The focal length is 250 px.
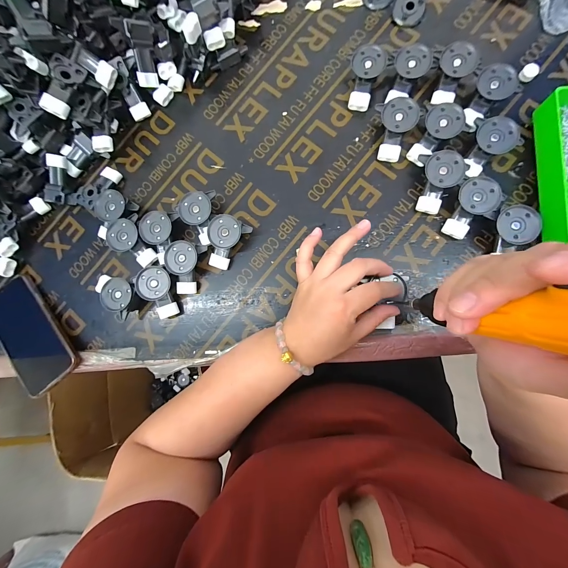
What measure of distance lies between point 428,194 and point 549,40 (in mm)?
255

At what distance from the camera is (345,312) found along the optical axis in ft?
0.746

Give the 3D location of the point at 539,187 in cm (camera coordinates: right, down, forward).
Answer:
(29.6, -11.2, 28.9)

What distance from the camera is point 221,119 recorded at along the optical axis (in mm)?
357

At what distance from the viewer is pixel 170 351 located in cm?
33.3

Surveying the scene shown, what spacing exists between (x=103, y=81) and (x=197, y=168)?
0.490 feet

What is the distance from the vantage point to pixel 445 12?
333mm

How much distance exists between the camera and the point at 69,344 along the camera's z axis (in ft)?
1.094

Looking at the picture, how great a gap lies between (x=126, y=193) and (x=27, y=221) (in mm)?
146

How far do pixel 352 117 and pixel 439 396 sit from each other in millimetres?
444

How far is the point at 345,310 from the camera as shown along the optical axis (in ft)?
0.747

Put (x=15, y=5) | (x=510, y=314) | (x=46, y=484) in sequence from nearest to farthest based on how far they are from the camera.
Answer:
(x=510, y=314)
(x=15, y=5)
(x=46, y=484)

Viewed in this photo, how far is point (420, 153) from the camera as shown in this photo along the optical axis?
305 mm

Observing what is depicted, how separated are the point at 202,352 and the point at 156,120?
0.344 meters

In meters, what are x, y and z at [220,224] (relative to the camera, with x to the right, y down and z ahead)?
(-0.079, -0.075, 0.314)

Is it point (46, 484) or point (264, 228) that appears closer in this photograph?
point (264, 228)

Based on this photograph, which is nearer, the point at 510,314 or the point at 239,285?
the point at 510,314

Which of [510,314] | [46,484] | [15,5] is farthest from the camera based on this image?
[46,484]

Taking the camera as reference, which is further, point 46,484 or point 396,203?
point 46,484

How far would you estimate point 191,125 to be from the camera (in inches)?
14.22

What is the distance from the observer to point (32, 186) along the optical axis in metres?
0.362

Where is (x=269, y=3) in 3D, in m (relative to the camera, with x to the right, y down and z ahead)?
(-0.022, -0.409, 0.363)

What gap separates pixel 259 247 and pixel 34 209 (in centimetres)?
33.2
